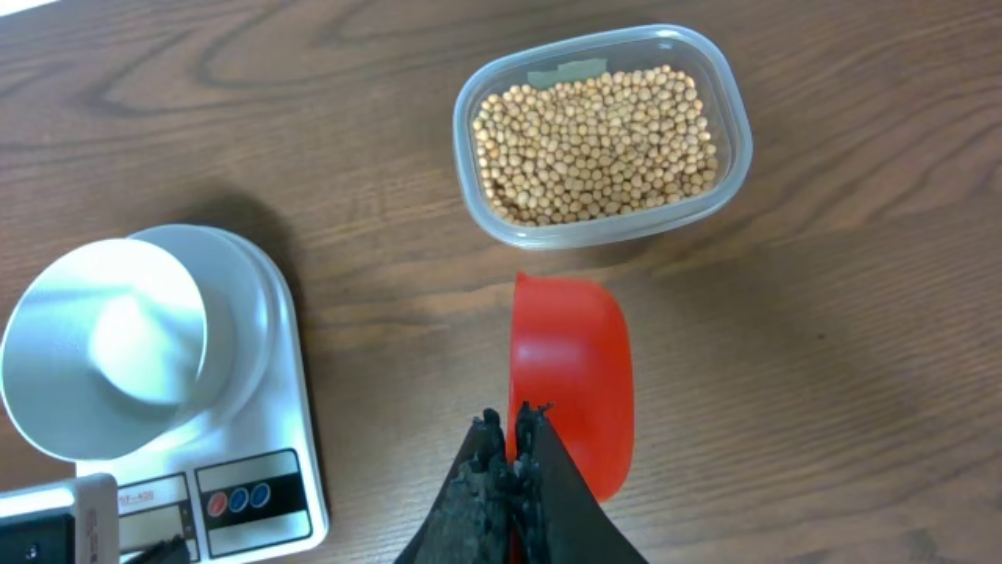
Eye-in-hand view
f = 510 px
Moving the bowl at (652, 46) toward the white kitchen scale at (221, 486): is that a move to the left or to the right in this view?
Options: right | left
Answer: left
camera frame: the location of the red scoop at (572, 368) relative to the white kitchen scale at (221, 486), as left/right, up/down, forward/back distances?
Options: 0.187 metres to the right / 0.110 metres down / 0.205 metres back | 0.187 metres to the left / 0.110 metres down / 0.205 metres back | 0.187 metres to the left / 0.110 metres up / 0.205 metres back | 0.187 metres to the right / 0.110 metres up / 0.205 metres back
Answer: 0.187 metres to the right / 0.110 metres up / 0.205 metres back
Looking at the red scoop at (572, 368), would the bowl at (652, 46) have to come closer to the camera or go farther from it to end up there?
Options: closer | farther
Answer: closer
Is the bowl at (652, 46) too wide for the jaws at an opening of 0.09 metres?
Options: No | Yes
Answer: Yes
